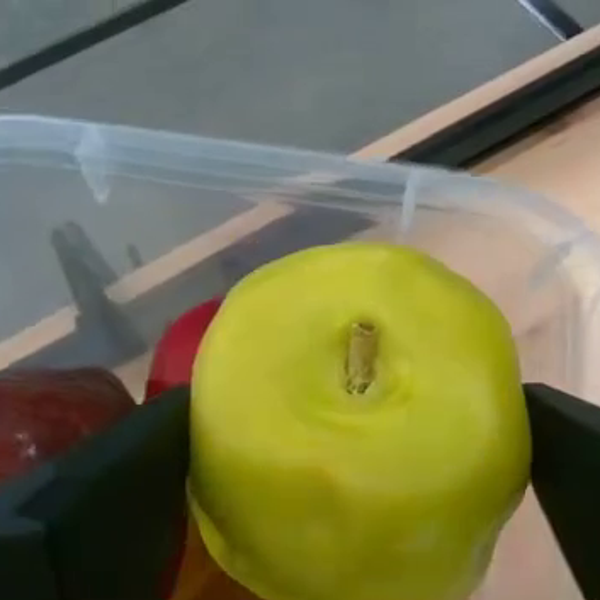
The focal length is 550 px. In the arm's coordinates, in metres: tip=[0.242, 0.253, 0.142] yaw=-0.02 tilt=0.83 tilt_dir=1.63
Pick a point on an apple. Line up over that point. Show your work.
Apple: pixel (356, 417)
Spot straight below the gripper: (361, 407)
Gap right in the image ~ -0.001 m
Gap up in the image ~ -0.008 m
Image right, in the arm's axes = (cos(yaw), sin(yaw)) = (cos(-0.02), sin(-0.02)) = (1.000, -0.020)
Image up, in the arm's axes = (-sin(yaw), cos(yaw)) = (0.020, 1.000)
Move = gap right * image right + gap up * image up = -0.001 * (1.000, -0.020) + (-0.008) * (0.020, 1.000) = (-0.001, -0.008) m
Goal = tip + move = (0.242, 0.253) + (-0.001, -0.008) = (0.241, 0.245) m
Distance to move = sqrt((-0.001)**2 + (-0.008)**2) = 0.008 m
Lined up before moving (within 0.02 m)? 0.008 < 0.02, so yes
